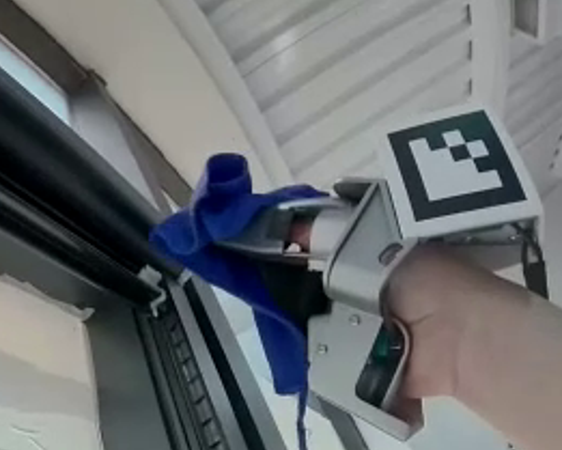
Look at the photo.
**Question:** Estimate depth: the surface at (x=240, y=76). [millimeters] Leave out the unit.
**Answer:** 1194

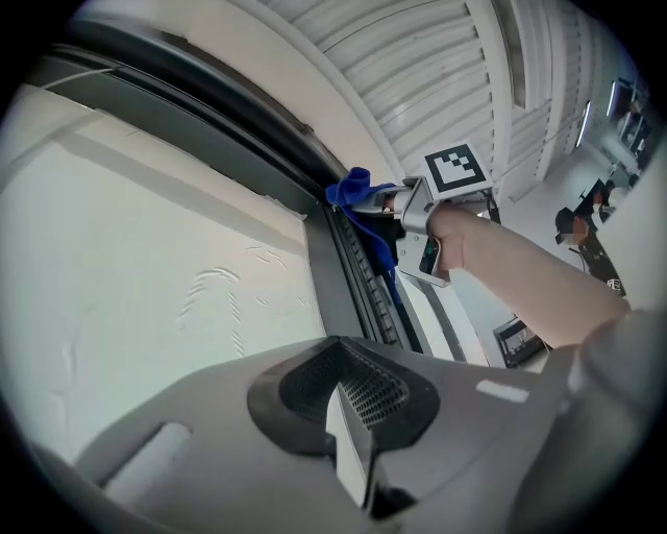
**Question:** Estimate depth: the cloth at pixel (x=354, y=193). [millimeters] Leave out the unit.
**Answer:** 203

